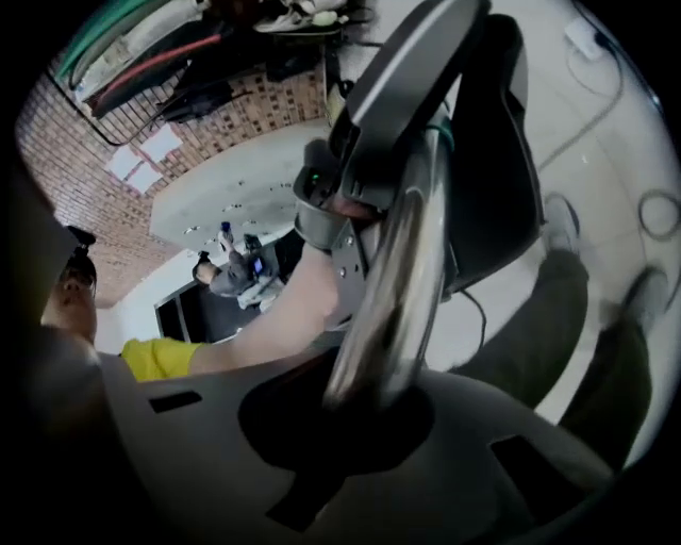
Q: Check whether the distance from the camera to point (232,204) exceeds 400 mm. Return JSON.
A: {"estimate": true}
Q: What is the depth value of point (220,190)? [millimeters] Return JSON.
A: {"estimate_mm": 881}
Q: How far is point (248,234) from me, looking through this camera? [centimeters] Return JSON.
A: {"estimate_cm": 142.8}
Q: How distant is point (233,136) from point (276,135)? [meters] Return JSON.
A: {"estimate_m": 0.329}
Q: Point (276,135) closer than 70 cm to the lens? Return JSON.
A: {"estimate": false}
